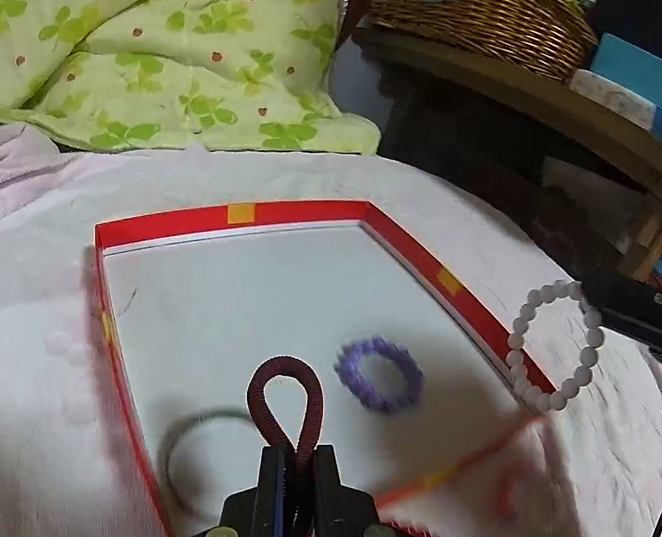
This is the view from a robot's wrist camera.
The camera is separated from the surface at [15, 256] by 28.4 centimeters.
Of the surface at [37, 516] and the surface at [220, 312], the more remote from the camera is the surface at [220, 312].
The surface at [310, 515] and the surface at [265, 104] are 74.1 centimeters apart.
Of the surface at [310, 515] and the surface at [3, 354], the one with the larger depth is the surface at [3, 354].
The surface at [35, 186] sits 38.6 centimeters from the camera.
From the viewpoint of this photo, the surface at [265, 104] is 72.3 centimeters away.
